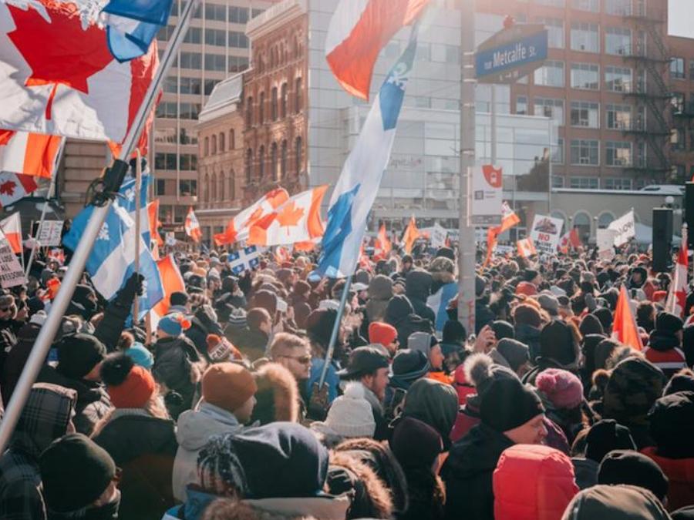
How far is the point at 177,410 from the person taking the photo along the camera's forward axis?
7.03 m

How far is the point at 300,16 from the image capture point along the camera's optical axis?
208 ft

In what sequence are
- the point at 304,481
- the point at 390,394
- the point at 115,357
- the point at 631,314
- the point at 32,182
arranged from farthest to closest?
the point at 32,182, the point at 631,314, the point at 390,394, the point at 115,357, the point at 304,481

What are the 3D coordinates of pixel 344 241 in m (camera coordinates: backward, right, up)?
(-7.46, -0.02, 0.15)

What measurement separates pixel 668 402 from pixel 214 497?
2479 mm

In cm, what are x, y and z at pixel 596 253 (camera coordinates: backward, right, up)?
(-3410, 929, 26)

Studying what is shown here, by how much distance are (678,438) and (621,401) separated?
0.87 metres

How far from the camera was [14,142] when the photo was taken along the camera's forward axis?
38.7 feet

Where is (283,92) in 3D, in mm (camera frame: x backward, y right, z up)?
(-67410, -4725, 12419)

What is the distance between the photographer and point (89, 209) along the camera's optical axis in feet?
34.3

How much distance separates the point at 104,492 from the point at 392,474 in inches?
52.6

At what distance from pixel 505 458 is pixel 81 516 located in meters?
1.87

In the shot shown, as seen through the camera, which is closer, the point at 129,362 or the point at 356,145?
the point at 129,362

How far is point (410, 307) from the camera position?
1024 cm

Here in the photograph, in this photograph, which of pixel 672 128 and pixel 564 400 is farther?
pixel 672 128

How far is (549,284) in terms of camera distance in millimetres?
17908

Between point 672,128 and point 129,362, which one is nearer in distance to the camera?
point 129,362

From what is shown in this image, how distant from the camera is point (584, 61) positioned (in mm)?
75469

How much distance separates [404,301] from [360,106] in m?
49.9

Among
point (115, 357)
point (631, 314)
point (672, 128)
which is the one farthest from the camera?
point (672, 128)

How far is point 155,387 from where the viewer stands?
5405 millimetres

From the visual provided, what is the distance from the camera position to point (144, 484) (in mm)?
4801

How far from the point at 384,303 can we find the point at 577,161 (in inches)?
2643
